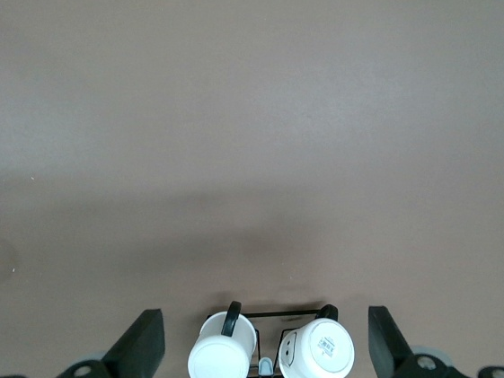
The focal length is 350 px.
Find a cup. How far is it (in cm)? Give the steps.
Location: (222, 351)
Endpoints: (199, 337), (250, 359)
Apparent size = √((250 - 199)² + (359 - 337)²) = 56 px
True size ≈ 8.0 cm
Distance = focal length · true size / apparent size = 350 · 8.0 / 56 = 50.0 cm
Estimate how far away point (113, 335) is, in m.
0.634
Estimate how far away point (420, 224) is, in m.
0.616
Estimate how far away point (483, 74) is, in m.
0.581
